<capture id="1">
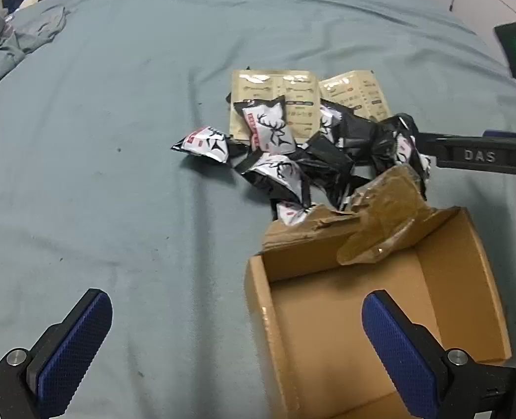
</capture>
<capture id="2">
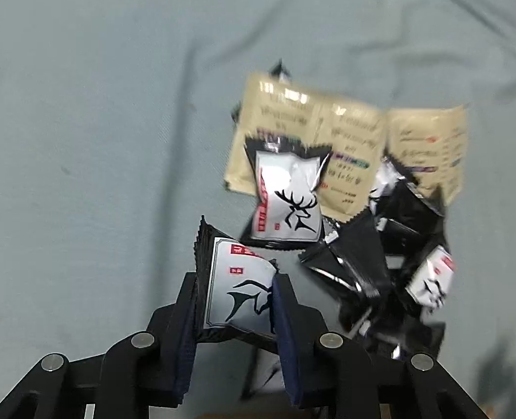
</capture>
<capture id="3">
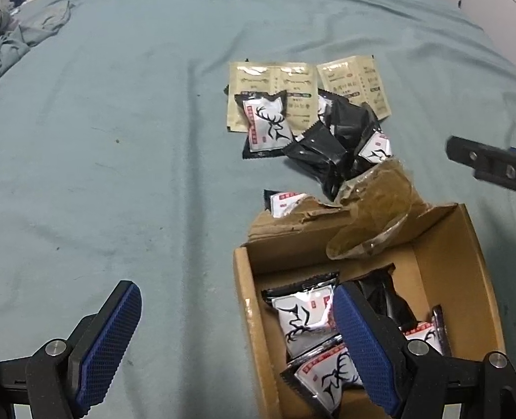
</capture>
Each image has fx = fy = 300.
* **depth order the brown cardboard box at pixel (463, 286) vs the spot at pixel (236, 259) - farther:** the brown cardboard box at pixel (463, 286)
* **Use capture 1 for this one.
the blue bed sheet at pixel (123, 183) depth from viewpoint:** 28 cm
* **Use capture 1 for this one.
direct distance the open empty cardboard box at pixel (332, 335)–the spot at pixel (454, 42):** 64 cm
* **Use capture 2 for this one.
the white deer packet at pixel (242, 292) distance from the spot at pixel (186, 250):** 8 cm
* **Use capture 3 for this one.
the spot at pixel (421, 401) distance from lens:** 5 cm
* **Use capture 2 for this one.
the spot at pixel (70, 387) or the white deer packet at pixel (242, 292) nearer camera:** the spot at pixel (70, 387)
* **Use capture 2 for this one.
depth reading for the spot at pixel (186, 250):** 18 cm
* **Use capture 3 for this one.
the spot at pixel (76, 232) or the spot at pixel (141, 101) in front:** the spot at pixel (76, 232)
